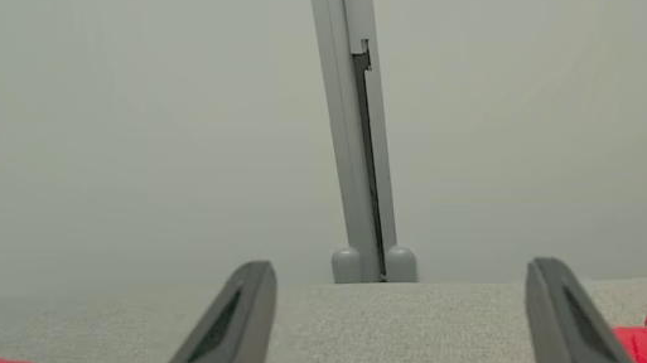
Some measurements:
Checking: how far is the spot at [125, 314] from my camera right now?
18.9 inches
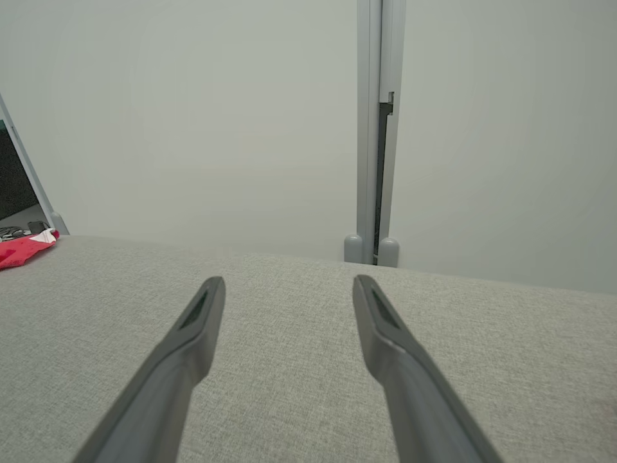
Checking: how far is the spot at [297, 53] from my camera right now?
22.5 inches
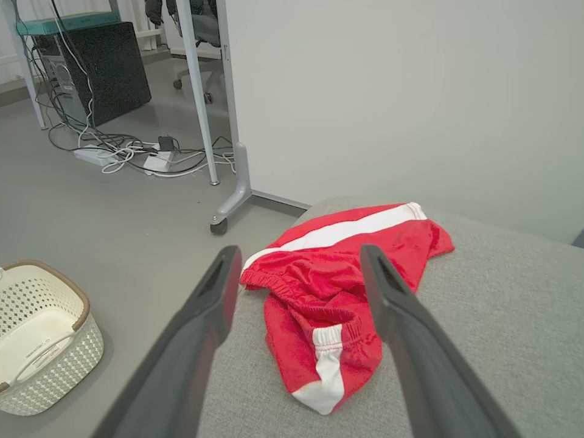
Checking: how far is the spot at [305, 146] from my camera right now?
35.1 inches
